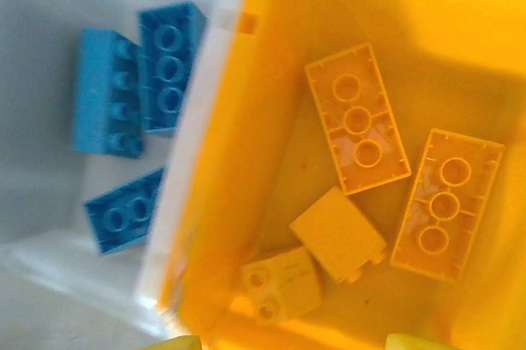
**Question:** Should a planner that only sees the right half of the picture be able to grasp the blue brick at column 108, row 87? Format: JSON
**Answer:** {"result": "no"}

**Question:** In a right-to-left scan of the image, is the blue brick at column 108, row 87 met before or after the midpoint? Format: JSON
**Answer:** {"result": "after"}

